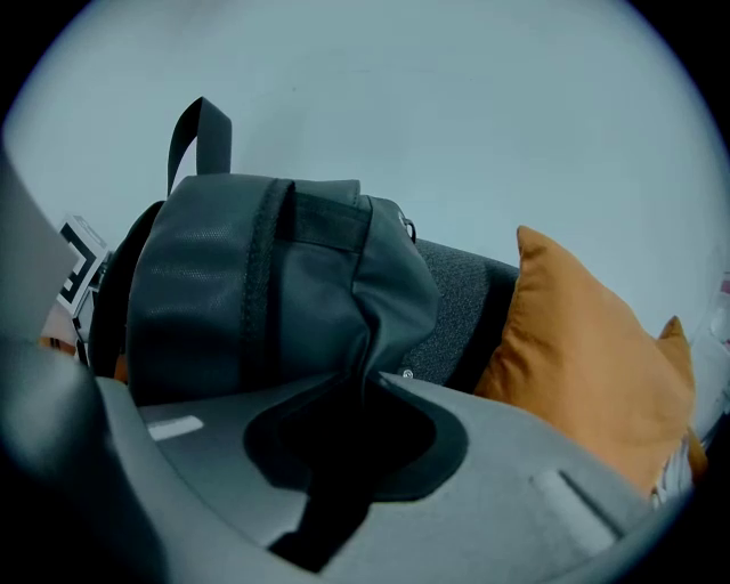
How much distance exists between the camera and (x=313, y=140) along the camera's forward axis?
0.903ft

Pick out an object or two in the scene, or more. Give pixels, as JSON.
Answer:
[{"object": "orange cushion", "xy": [582, 354]}, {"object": "backpack", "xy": [264, 285]}]

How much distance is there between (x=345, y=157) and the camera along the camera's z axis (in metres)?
0.289

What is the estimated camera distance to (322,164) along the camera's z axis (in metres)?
0.294

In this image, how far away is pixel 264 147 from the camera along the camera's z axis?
0.275 meters

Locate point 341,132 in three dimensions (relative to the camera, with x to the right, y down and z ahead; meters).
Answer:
(-0.042, -0.313, 0.270)

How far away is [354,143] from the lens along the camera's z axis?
277mm

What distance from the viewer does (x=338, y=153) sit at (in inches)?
11.23

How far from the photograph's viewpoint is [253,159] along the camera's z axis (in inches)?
11.18

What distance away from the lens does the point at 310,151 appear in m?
0.284
